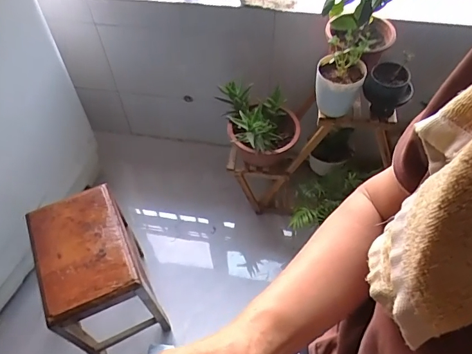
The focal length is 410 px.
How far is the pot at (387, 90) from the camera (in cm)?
118.7
